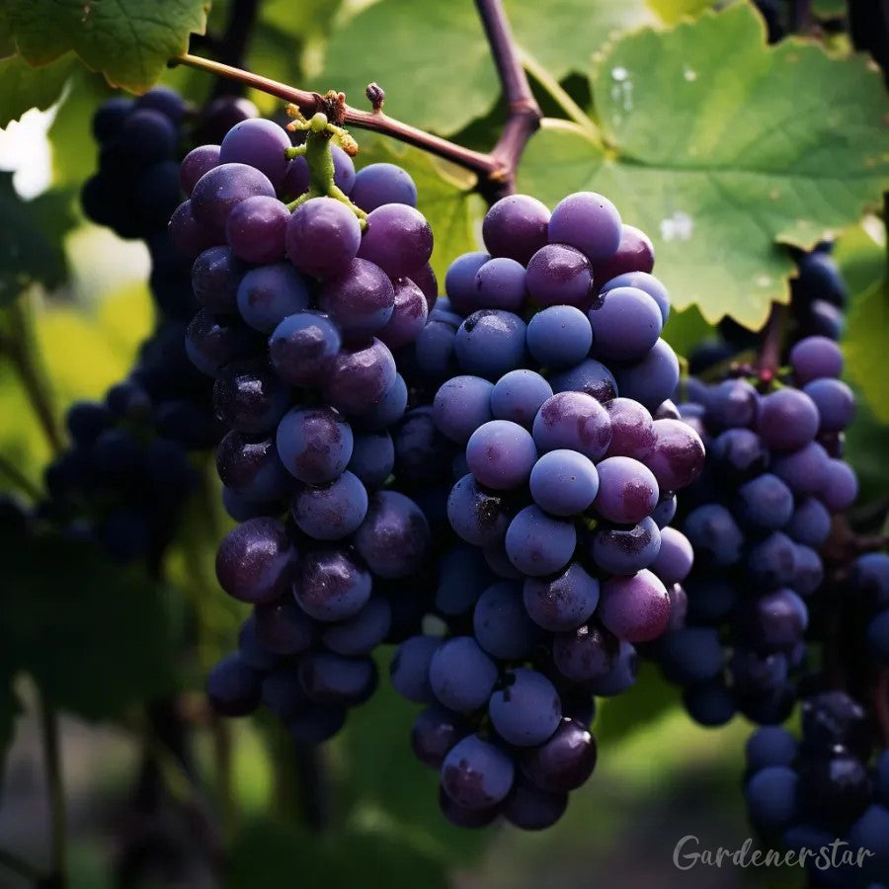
Question: the grape cluster at column 538, row 499, width
Answer: 58 mm.

Question: Report the longest visible dimension of the grape cluster at column 538, row 499.
Answer: 133 mm.

Question: depth of the green stem at column 560, row 96
Answer: 454 mm.

Question: How broad is the purple grape at column 256, row 560?
Answer: 19 mm.

